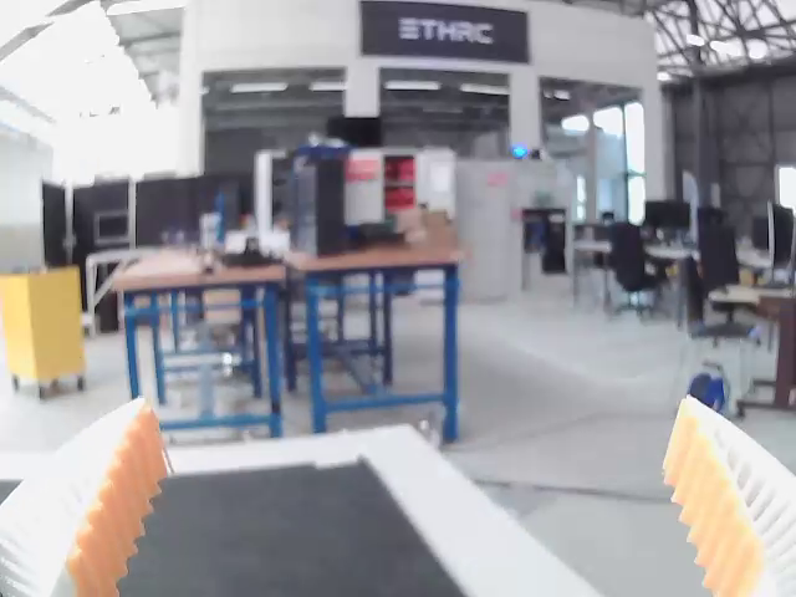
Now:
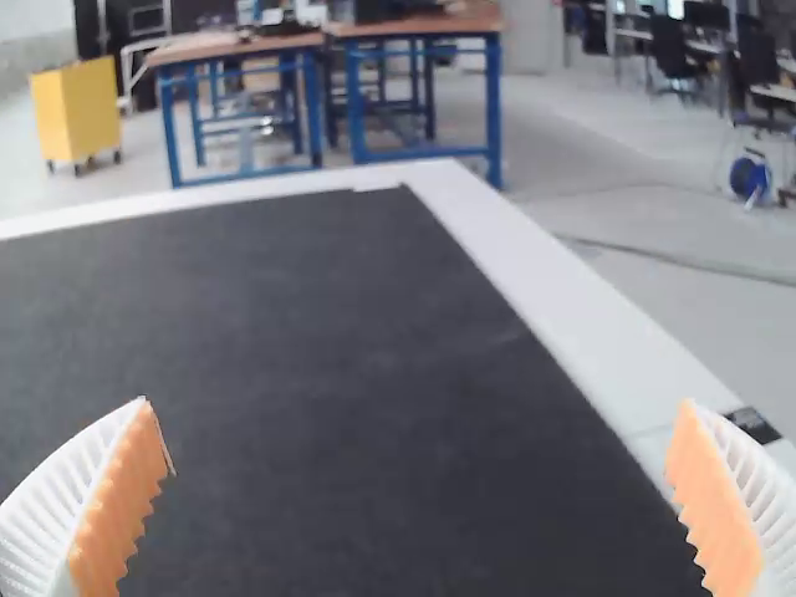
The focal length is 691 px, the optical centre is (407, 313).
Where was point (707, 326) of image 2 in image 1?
[666, 547]
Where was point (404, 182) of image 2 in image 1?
[364, 456]
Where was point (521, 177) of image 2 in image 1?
[479, 421]
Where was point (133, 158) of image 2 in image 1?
[96, 387]
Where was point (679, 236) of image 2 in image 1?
[638, 462]
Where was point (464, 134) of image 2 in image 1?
[421, 378]
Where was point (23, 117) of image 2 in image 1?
out of view
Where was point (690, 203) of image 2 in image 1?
[649, 425]
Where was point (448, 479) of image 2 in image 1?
out of view
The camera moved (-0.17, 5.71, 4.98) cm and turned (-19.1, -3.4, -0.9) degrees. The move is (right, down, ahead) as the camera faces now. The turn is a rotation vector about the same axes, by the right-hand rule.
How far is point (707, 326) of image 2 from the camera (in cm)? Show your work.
In image 1: (666, 547)
Lens distortion: too large to triangulate
Depth by eye ~ 192.4 cm
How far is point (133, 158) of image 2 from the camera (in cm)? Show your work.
In image 1: (96, 387)
Lens distortion: too large to triangulate
Depth by eye ~ 422.8 cm
